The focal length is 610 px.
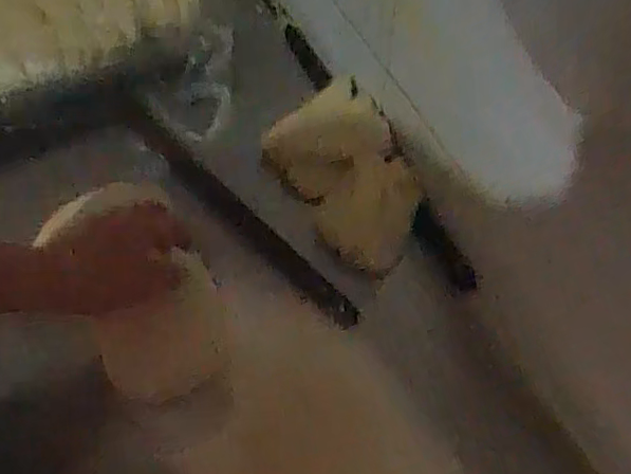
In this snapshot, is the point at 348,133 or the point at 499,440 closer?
the point at 499,440

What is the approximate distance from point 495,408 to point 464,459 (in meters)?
0.054

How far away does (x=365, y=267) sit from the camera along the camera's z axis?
67.5 cm

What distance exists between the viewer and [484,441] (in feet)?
1.838

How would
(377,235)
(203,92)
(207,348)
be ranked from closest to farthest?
1. (207,348)
2. (377,235)
3. (203,92)

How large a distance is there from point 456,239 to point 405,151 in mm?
112

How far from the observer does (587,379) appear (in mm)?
554

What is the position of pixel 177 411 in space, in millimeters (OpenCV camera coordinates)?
(-135, 169, 593)

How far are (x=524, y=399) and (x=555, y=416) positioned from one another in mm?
30

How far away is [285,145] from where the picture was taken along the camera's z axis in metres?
0.699

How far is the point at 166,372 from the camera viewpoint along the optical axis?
1.970 feet

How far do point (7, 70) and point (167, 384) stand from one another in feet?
1.483

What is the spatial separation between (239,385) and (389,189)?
0.870 feet

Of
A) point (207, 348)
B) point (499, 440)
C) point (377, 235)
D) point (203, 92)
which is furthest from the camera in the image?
point (203, 92)

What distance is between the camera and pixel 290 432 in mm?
592

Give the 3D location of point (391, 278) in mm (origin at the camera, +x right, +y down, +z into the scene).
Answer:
(83, 45, 662)

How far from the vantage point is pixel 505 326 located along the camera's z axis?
23.68 inches

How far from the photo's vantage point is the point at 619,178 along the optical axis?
59.6 centimetres

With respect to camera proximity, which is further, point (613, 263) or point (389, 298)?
point (389, 298)

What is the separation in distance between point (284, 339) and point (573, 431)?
0.284 meters

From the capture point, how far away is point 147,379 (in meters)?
0.597

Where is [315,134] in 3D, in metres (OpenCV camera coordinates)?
(0.000, -0.116, 0.696)
